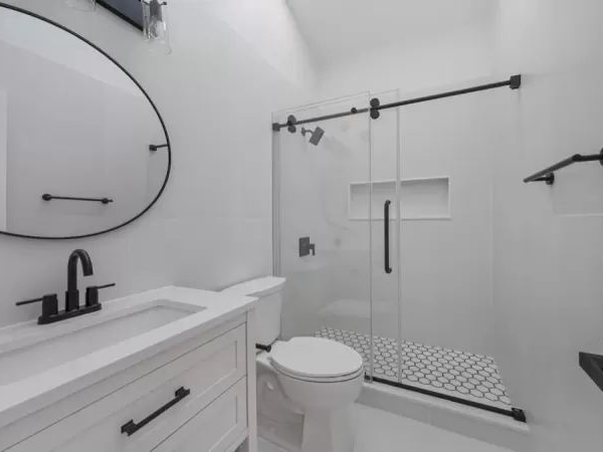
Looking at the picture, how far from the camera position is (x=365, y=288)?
2032 millimetres

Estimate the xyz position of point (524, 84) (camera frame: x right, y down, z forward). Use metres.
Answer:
(1.18, -0.74, 1.40)

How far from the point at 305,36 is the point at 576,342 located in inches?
113

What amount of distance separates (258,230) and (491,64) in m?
2.24

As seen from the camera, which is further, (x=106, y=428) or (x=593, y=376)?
(x=106, y=428)

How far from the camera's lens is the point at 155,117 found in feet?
4.17

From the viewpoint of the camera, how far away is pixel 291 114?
2099 mm

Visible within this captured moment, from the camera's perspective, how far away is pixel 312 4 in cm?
237

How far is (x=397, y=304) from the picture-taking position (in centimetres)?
199

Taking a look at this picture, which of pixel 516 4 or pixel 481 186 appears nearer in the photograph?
pixel 516 4

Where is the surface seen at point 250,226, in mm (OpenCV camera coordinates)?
(-328, 4, 1870)

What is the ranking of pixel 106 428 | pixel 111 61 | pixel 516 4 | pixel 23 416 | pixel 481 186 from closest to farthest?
1. pixel 23 416
2. pixel 106 428
3. pixel 111 61
4. pixel 516 4
5. pixel 481 186

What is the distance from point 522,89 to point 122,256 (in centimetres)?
211

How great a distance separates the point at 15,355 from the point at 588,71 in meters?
1.77

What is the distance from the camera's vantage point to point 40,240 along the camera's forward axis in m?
0.96

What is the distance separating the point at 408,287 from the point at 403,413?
102cm

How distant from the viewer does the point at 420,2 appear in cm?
221

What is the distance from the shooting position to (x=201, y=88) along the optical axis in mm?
1502

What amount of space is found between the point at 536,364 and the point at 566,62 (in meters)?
1.18

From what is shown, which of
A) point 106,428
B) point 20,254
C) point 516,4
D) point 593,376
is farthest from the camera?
point 516,4

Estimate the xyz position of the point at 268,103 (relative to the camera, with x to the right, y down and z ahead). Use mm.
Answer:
(-232, -900, 2070)

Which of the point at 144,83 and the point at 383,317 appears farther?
the point at 383,317

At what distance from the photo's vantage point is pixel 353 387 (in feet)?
4.05
